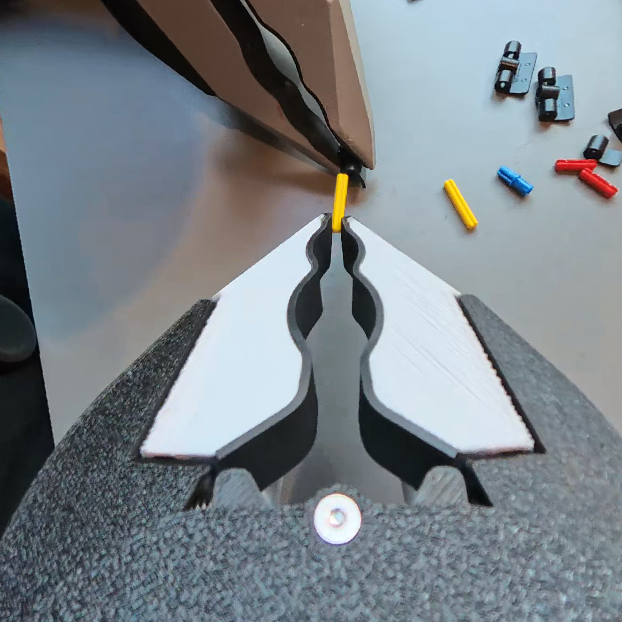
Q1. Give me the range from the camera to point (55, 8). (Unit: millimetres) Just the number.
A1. 228

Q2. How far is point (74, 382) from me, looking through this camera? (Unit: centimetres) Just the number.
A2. 18.0

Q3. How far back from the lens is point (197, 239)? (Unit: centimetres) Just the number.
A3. 18.3

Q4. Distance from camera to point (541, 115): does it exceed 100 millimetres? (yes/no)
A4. yes

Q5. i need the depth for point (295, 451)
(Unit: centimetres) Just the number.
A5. 7.7

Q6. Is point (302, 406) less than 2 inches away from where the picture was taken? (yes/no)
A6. no

